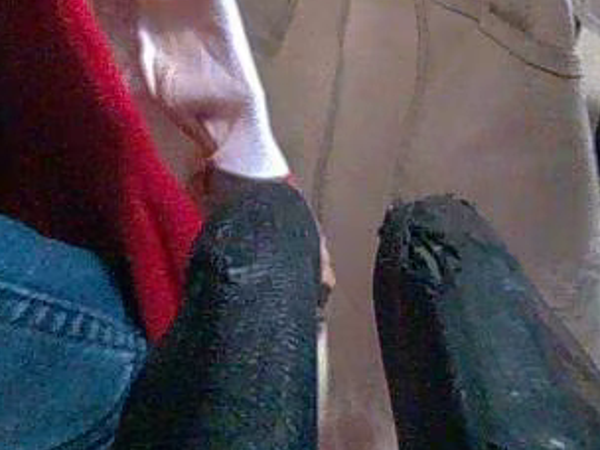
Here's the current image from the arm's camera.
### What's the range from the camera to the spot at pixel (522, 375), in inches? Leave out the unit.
2.6

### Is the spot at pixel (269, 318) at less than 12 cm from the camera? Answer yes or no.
yes

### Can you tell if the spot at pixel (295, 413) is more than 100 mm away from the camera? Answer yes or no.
no

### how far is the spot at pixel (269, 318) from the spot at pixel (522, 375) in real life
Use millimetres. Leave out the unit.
21

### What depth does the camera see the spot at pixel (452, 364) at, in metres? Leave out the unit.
0.068

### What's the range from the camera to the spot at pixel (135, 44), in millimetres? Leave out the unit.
322

